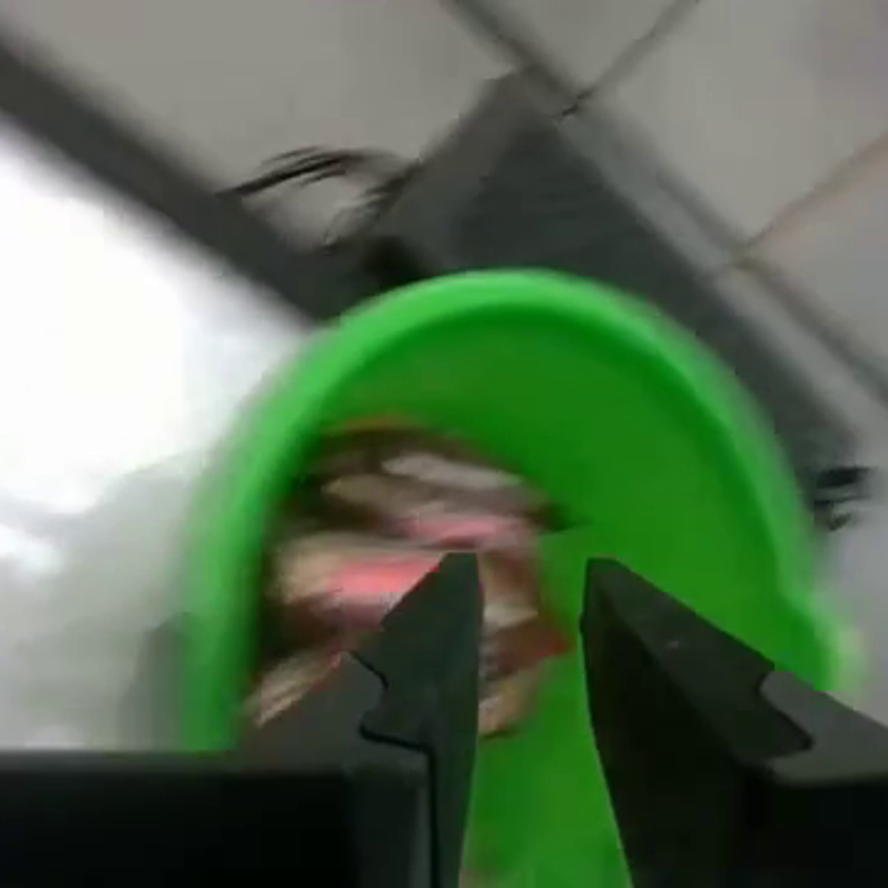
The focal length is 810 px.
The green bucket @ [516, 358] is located 0.11 m from the end effector's fingertips.
